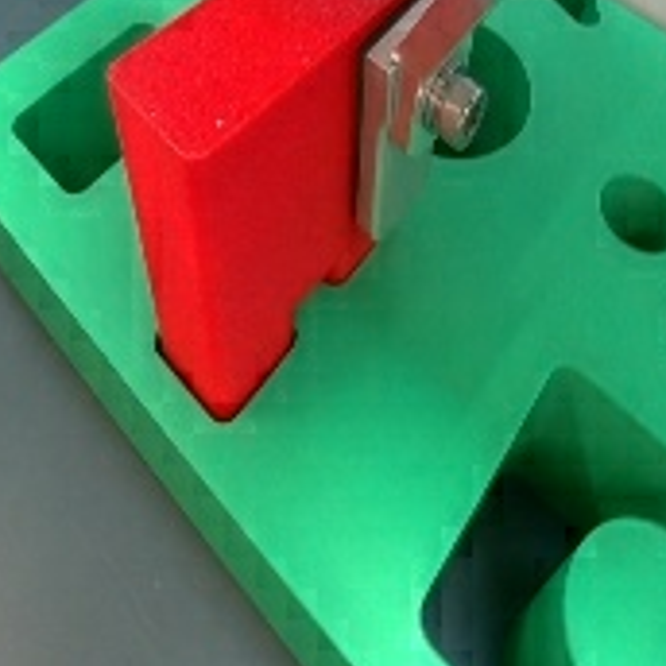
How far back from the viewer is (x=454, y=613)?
0.17m

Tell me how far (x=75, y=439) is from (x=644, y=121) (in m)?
0.19

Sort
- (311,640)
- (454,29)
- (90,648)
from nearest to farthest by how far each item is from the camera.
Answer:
(454,29), (311,640), (90,648)

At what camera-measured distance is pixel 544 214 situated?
0.546 ft

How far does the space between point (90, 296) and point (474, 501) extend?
0.324 feet

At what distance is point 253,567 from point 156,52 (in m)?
0.09

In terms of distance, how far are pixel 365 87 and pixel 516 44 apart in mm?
104

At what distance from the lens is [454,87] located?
11.0cm

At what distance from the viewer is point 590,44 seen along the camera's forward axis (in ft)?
0.65

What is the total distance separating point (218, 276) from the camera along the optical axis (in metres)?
0.11

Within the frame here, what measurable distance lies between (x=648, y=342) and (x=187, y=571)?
0.424ft

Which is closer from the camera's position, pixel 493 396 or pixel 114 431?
pixel 493 396

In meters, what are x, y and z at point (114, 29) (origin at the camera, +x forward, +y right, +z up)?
(0.193, -0.073, 0.076)

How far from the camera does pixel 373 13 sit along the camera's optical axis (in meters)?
0.11

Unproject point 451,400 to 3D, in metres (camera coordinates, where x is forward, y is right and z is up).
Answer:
(0.142, 0.027, -0.012)

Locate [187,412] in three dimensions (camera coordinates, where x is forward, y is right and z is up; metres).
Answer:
(0.138, -0.033, -0.014)

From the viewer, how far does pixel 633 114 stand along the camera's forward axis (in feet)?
0.61

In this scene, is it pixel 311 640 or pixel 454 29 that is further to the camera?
pixel 311 640

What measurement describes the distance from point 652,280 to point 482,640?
0.276 ft

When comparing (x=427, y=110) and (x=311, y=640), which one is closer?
(x=427, y=110)

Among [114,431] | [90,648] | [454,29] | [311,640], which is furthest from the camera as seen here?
[114,431]

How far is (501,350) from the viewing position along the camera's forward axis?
14.8cm

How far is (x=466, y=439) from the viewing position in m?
0.14
